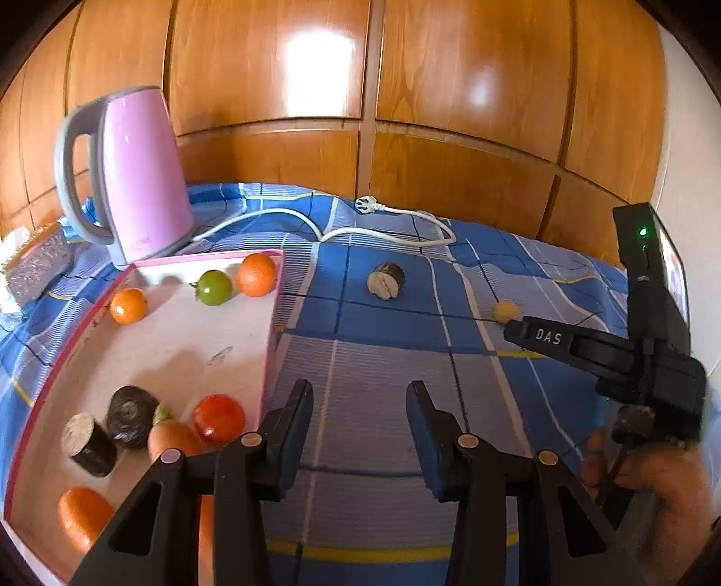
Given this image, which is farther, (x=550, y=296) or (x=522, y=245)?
(x=522, y=245)

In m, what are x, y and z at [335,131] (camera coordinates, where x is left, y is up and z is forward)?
(0.037, 0.298, 0.383)

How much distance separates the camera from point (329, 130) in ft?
1.254

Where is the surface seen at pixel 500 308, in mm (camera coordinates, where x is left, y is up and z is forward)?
(-142, 6, 249)

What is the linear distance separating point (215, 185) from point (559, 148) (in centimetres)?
65.6

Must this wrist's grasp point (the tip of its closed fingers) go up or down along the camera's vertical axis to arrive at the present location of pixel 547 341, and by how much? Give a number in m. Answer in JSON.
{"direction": "up", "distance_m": 0.021}

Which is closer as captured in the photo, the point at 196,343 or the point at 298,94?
the point at 196,343

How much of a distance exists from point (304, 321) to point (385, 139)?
348mm

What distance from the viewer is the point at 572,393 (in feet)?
0.591

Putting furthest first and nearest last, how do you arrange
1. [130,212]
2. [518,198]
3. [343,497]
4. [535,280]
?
1. [518,198]
2. [535,280]
3. [130,212]
4. [343,497]

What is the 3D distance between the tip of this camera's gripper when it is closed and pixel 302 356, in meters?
0.079

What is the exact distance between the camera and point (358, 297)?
0.862ft

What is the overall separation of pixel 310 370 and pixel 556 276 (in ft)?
1.281

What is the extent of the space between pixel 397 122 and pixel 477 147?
147 millimetres

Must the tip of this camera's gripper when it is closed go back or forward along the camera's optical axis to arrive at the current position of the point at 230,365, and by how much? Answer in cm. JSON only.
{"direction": "forward", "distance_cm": 4.7}

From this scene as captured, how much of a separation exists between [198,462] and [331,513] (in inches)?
3.18

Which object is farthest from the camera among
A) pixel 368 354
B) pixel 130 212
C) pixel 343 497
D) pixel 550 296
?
pixel 550 296

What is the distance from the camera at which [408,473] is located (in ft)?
0.439

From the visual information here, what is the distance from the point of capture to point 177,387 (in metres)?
0.156

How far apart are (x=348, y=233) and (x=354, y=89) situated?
0.260 m

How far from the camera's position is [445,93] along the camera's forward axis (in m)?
0.329

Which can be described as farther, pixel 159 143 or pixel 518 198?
pixel 518 198

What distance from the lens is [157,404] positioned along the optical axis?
127 mm

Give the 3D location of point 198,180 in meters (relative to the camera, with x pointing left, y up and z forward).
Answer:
(0.305, 0.255, 0.421)

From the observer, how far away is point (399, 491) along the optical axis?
12.5 cm

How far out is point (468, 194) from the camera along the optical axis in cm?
44.2

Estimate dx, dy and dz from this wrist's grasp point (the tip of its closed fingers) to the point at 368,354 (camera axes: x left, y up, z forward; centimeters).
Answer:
(-0.8, 0.4, 7.6)
